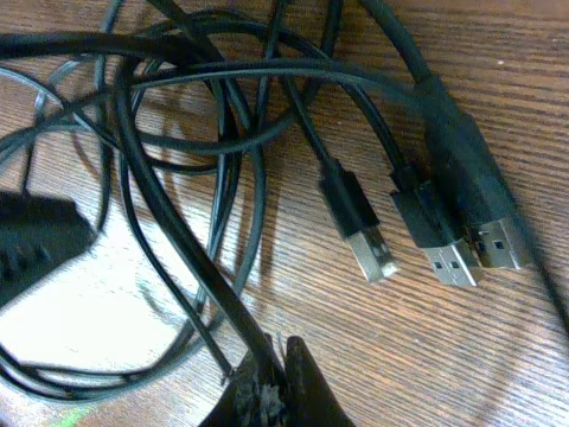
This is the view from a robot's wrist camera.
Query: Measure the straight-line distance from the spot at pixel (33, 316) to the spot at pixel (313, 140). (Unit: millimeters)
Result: Approximately 222 millimeters.
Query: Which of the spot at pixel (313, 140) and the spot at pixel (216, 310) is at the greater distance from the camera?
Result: The spot at pixel (216, 310).
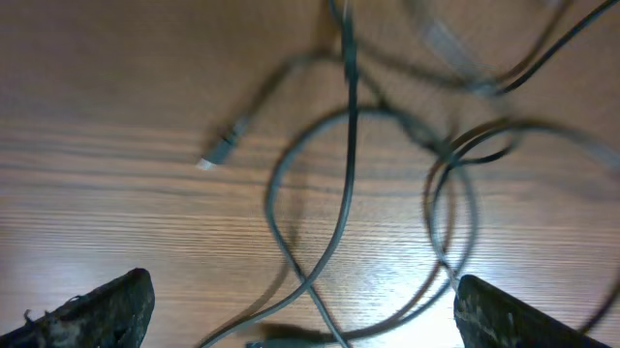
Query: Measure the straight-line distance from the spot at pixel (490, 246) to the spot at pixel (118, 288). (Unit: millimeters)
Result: Approximately 197 millimeters.
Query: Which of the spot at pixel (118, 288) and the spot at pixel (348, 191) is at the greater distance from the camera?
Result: The spot at pixel (348, 191).
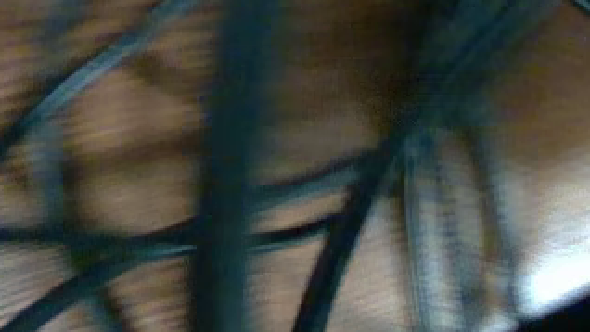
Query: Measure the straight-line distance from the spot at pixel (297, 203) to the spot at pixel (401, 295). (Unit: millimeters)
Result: Approximately 31 millimeters.
